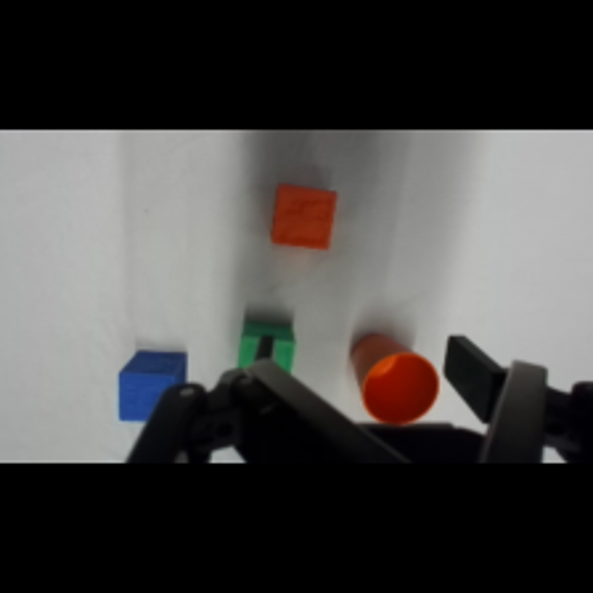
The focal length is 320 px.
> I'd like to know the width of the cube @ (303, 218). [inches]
Around 2.0 inches, I'd say.
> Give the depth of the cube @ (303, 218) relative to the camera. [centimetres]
The camera is 29.7 centimetres from the cube @ (303, 218).
